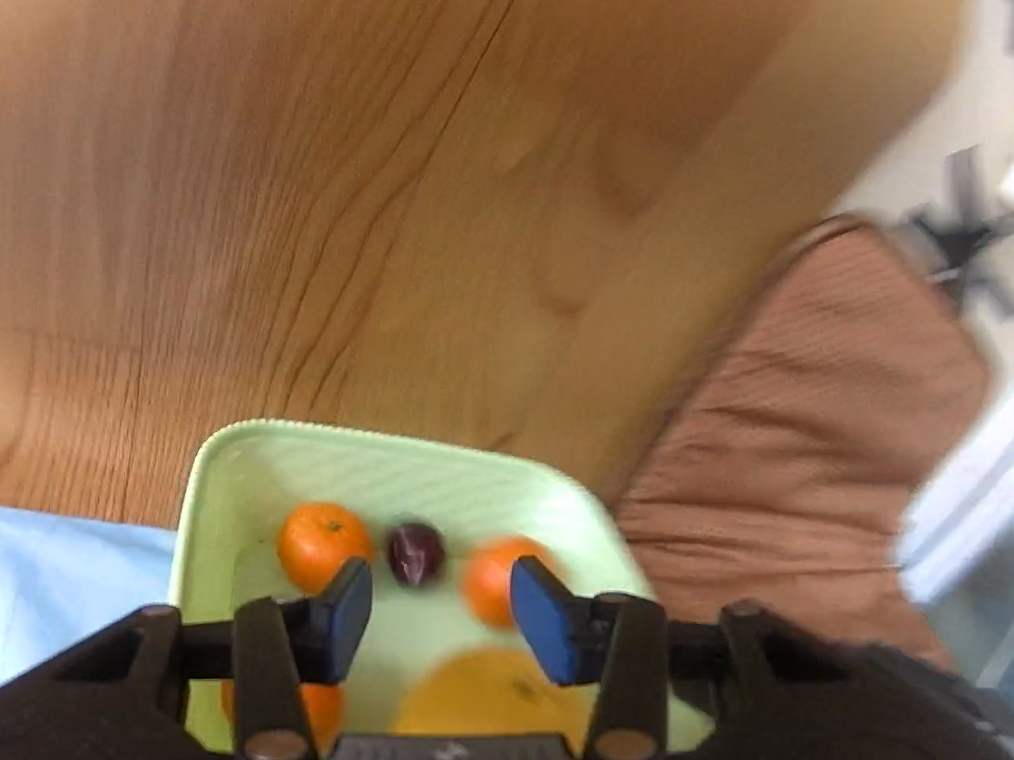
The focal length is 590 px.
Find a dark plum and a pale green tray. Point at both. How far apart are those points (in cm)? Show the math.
Dark plum: at (414, 552), depth: about 22.9 cm
Pale green tray: at (356, 459), depth: about 23.8 cm
Gap in the image plane: about 4.3 cm
Depth gap = 23.8 - 22.9 = 0.9 cm
Straight-line distance = sqrt(gap in the image plane^2 + depth gap^2) = sqrt(4.3^2 + 0.9^2) = 4.4 cm
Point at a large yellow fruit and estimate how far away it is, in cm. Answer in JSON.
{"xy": [488, 692], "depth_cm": 15.3}
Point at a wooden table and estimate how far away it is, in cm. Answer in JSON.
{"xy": [316, 165], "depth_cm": 17.6}
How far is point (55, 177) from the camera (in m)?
0.153
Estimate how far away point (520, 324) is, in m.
0.245
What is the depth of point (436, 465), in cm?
25.1
